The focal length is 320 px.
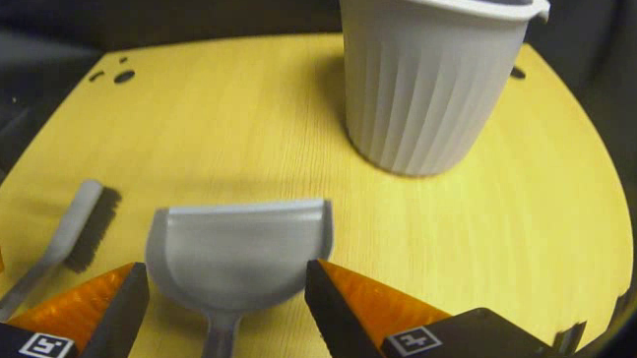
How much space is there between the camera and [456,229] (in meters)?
0.381

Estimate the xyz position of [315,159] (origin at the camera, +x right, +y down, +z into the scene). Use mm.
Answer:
(-4, -31, 451)

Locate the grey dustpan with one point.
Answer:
(236, 251)

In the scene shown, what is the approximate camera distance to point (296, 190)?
419 millimetres

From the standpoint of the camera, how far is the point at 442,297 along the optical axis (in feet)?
1.072

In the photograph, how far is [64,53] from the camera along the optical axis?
0.523 metres

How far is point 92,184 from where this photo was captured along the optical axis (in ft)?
0.990

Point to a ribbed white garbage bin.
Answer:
(433, 59)

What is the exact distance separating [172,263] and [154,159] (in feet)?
0.724

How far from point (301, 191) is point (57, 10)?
0.684m

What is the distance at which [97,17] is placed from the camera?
472mm

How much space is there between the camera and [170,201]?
0.398 m

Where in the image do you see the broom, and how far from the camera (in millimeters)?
(64, 241), 256 millimeters

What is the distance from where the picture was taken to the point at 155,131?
476 millimetres

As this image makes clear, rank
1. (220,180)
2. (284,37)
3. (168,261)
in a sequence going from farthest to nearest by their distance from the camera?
(284,37)
(220,180)
(168,261)

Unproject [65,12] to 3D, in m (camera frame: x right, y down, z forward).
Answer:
(-0.531, -0.414, 0.429)

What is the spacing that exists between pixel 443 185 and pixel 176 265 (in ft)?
1.164

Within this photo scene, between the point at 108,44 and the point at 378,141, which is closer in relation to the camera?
the point at 378,141

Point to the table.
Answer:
(522, 216)

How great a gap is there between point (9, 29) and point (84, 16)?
0.780 ft

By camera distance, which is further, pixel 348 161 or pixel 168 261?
pixel 348 161
